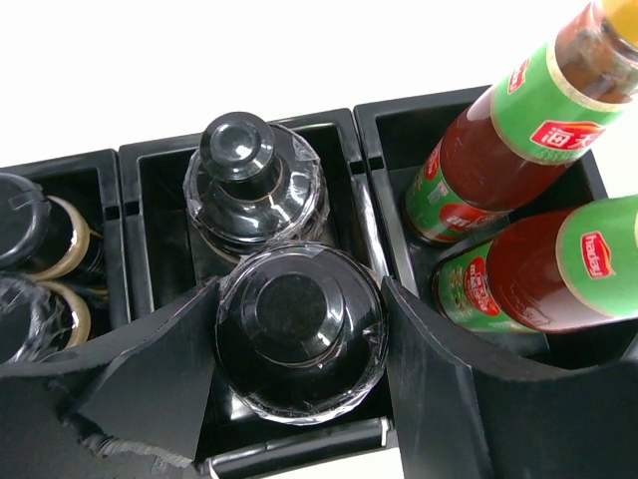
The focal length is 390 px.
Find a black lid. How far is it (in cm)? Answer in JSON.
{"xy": [25, 209], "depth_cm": 15.4}
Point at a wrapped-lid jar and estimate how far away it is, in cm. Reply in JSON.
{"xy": [255, 194], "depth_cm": 13.6}
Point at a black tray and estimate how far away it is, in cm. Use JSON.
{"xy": [81, 179], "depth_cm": 19.2}
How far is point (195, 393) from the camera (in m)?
0.113
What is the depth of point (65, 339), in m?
0.165
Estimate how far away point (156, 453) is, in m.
0.085
